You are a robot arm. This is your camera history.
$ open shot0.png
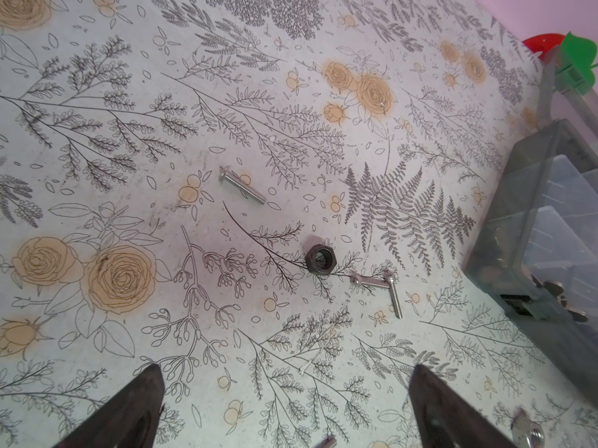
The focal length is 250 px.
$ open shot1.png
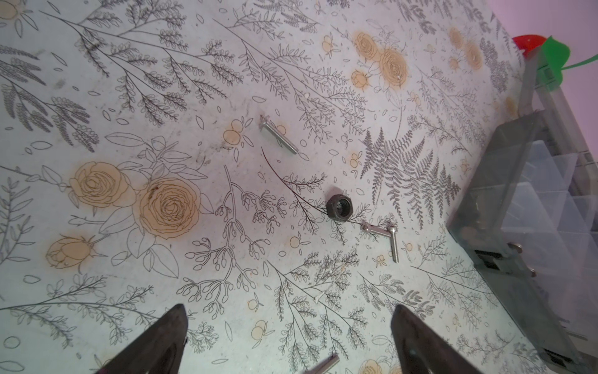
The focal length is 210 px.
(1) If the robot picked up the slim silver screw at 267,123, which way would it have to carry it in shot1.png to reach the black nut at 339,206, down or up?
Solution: down
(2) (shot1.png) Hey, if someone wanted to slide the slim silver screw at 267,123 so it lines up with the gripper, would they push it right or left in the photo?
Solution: right
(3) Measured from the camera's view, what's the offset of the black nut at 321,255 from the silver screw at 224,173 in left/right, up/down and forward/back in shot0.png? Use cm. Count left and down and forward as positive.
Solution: [-7.4, 5.9, 1.4]
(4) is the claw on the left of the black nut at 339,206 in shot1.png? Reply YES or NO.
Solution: YES
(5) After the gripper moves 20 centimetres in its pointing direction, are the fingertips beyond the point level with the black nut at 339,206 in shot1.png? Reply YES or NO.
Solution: YES
